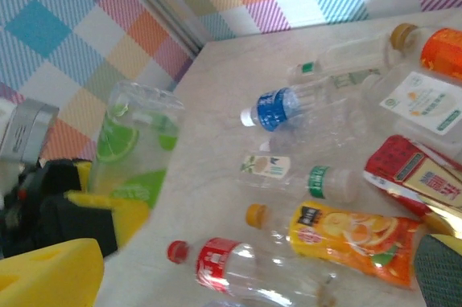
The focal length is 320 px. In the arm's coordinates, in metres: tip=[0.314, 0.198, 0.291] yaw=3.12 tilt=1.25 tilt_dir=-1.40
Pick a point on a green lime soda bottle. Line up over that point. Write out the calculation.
Green lime soda bottle: pixel (133, 149)
Spot straight below the gripper: below the image
Error right in the image: about -0.132 m
Error up in the image: about 0.121 m
Image right, in the arm's axes = (cos(yaw), sin(yaw)) = (cos(3.12), sin(3.12)) = (-1.000, 0.022)
Image up, in the arm's axes = (-sin(yaw), cos(yaw)) = (-0.022, -1.000)
Move = error right * image right + error up * image up = -0.132 * (-1.000, 0.022) + 0.121 * (-0.022, -1.000) = (0.129, -0.124) m
Goal = tip + move = (0.314, 0.198) + (0.129, -0.124) = (0.443, 0.074) m
Distance to move = sqrt(0.129^2 + (-0.124)^2) = 0.179 m
Lined up before the move (within 0.02 m)? 0.179 >= 0.02, so no
